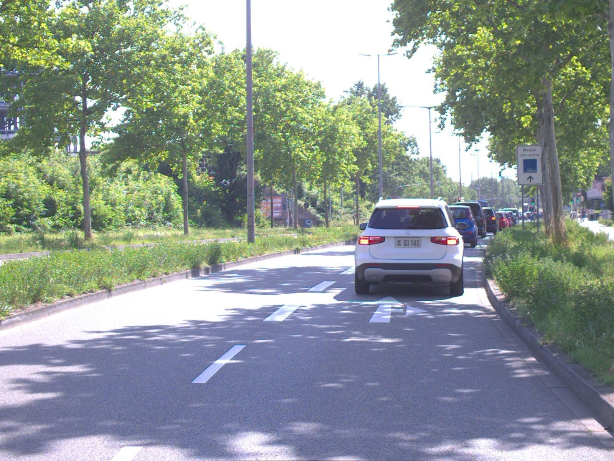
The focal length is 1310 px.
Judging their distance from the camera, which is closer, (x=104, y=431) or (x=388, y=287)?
(x=104, y=431)

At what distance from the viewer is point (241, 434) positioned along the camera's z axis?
893 cm

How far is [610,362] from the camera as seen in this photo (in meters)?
11.0

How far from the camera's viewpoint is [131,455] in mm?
8089

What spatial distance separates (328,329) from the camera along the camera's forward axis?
1667cm

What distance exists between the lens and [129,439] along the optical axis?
867 centimetres

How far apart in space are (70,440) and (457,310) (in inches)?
451

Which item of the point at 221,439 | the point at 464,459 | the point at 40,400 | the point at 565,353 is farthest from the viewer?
the point at 565,353

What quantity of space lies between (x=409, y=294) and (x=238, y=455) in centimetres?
1516

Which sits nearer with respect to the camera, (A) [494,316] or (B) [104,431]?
(B) [104,431]

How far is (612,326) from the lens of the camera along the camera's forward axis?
11279 mm

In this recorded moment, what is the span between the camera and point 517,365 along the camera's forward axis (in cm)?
1288

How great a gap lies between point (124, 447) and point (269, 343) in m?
6.40

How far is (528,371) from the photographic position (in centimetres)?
1247

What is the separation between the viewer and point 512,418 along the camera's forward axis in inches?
384

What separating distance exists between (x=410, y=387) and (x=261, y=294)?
11787 mm

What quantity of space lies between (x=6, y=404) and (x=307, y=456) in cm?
303

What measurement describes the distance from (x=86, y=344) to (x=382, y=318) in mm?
4889

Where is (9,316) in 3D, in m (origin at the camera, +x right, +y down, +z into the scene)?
(-3.58, 1.03, 15.83)

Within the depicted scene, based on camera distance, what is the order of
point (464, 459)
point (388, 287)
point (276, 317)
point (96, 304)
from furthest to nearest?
point (388, 287)
point (96, 304)
point (276, 317)
point (464, 459)

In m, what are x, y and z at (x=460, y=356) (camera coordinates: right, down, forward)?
(1.60, 1.30, 13.75)

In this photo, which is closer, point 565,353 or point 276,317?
point 565,353

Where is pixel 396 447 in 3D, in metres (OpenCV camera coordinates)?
(0.58, 1.39, 8.52)
